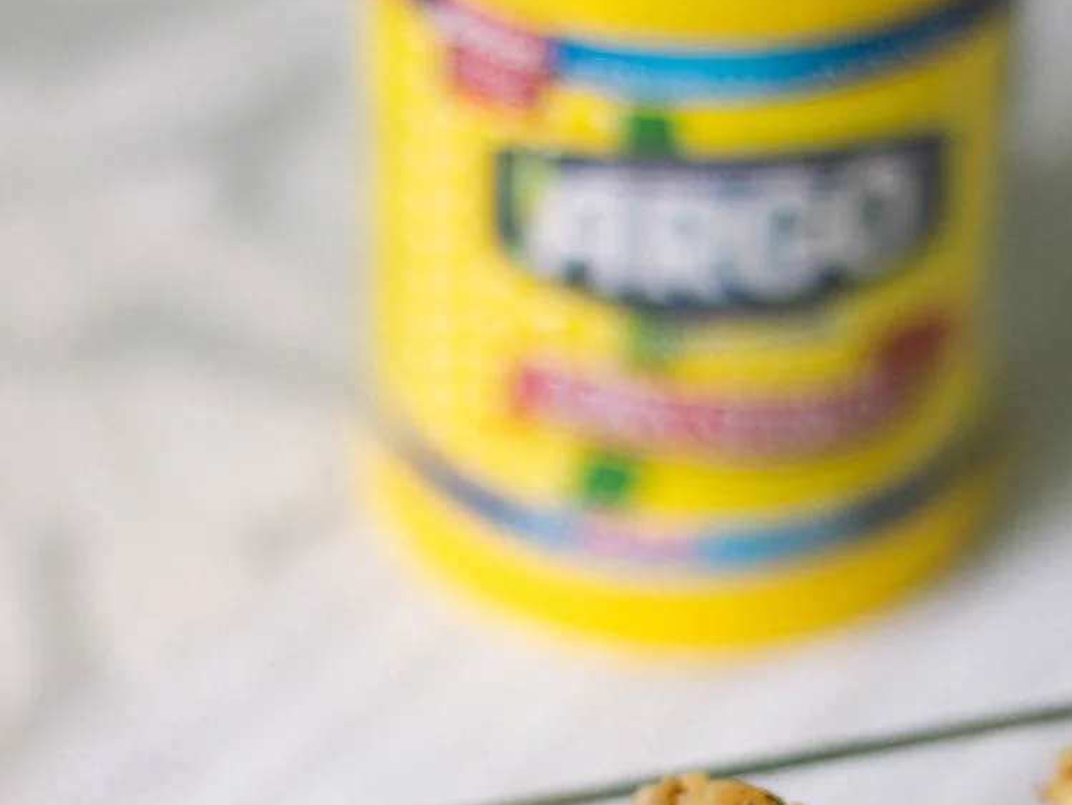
* **the container label at <681, 281> width estimate:** 7.9 centimeters.
